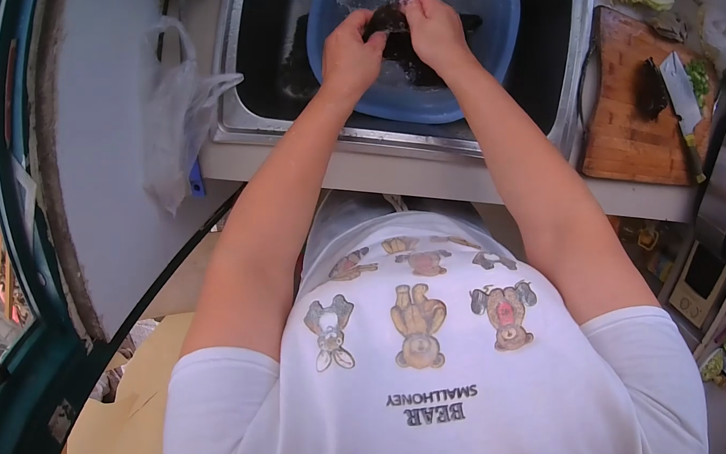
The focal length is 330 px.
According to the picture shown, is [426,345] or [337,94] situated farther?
[337,94]

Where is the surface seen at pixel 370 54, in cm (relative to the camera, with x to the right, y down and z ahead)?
(0.4, -18.8, 32.8)

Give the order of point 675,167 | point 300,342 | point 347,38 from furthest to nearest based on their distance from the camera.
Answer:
point 675,167, point 347,38, point 300,342

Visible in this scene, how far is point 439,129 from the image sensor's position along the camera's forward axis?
49.8 centimetres

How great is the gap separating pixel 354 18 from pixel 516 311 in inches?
13.43

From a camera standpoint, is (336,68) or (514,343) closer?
(514,343)

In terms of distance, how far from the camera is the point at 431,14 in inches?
12.11

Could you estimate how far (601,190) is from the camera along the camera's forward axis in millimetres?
459

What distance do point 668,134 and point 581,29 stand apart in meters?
0.266

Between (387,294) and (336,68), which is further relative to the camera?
(336,68)

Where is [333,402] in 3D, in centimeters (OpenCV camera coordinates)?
(-2.2, 11.1, 18.9)

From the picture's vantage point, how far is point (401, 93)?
20.85 inches

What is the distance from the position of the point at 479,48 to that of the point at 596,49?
210 millimetres

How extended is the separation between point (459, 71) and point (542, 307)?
0.248m

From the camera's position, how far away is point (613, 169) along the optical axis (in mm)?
414

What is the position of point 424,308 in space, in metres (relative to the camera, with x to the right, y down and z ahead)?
(0.044, 0.060, 0.238)

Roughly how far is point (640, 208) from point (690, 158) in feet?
0.508

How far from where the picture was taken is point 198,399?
0.179m

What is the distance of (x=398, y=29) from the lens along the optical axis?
34.2cm

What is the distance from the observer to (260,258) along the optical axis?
302 mm

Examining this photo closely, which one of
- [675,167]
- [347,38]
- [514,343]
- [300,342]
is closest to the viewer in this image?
[514,343]

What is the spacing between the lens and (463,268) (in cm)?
25.8

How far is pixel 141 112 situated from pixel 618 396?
0.595 metres
